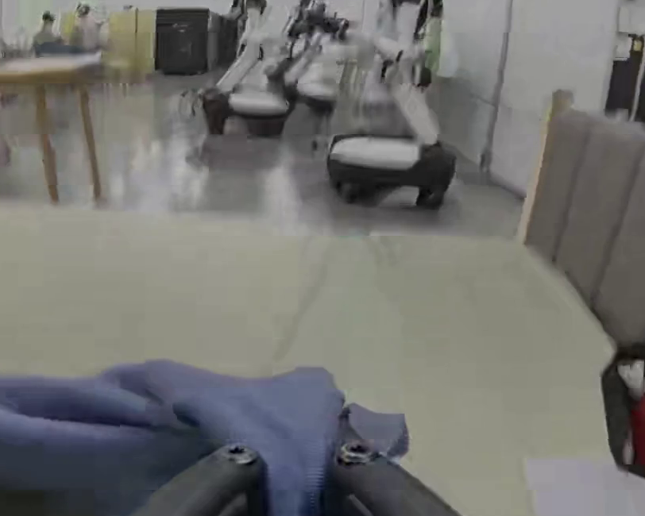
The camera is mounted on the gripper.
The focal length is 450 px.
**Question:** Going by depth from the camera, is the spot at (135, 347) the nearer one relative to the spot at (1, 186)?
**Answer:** yes

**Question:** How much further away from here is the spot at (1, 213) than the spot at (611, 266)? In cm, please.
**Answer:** 20.9 cm

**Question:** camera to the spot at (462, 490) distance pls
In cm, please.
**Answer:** 41.1 cm

